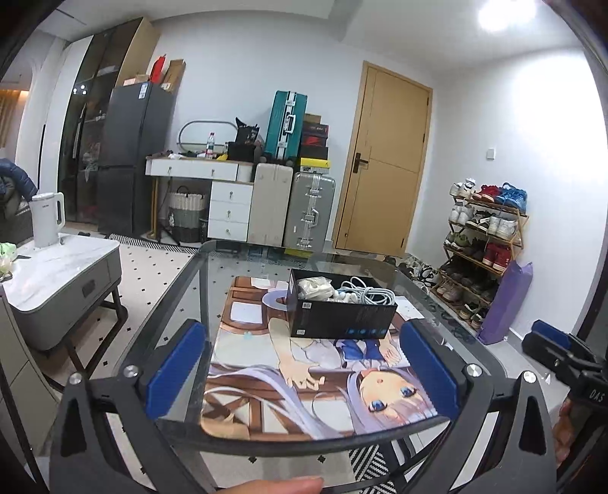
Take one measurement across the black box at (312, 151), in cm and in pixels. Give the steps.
Real span ≈ 24.2 cm
Edges: (299, 150), (328, 153)
Span in pixels = sqrt((328 - 299)^2 + (153 - 150)^2) = 29 px
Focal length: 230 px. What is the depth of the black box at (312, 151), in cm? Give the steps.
Depth = focal length * real span / span in pixels = 230 * 24.2 / 29 = 191.9 cm
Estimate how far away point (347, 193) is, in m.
2.339
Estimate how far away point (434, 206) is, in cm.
222.4
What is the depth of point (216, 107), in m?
1.876
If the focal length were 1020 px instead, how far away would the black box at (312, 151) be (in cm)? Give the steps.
Depth = focal length * real span / span in pixels = 1020 * 24.2 / 29 = 851.2 cm
